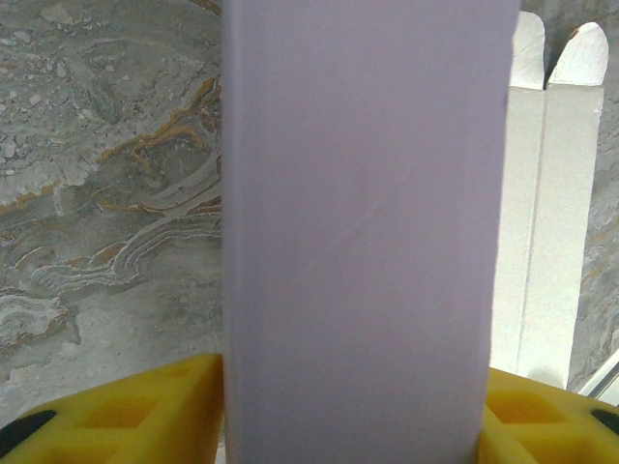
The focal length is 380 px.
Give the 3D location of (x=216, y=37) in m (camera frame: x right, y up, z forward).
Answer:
(-0.044, 0.088, 0.169)

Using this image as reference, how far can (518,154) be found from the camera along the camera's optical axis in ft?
0.73

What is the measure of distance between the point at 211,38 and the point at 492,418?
0.576 ft

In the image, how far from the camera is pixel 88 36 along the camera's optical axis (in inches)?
6.10

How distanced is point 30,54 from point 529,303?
0.29 meters

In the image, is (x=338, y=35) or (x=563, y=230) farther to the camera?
(x=563, y=230)

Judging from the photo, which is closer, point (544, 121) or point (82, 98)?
point (82, 98)

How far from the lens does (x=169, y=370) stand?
0.08m

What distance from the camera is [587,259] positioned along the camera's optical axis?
0.25 metres

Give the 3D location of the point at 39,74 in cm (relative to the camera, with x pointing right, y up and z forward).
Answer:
(-11.2, 6.4, 15.2)

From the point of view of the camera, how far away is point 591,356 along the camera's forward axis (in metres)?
0.26

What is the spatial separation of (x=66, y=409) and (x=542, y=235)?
25.4 centimetres

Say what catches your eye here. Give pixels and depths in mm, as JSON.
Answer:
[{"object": "raised lilac wall", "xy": [368, 193], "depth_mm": 52}]

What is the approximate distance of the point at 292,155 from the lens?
5.1 centimetres

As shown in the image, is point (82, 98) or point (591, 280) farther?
point (591, 280)

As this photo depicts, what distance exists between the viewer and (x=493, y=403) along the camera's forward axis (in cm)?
6.9

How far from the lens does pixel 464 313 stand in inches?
2.10

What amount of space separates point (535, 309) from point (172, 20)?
0.854 ft
